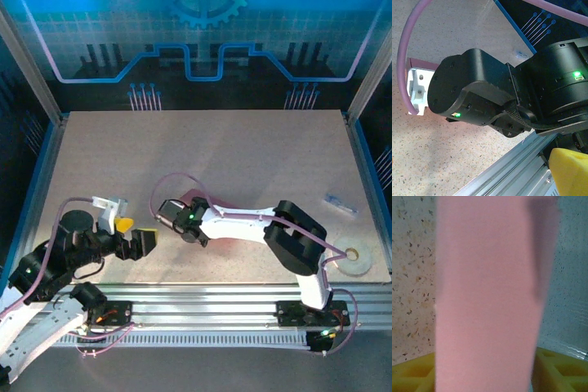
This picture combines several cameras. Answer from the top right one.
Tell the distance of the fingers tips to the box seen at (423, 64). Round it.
about 0.34 metres
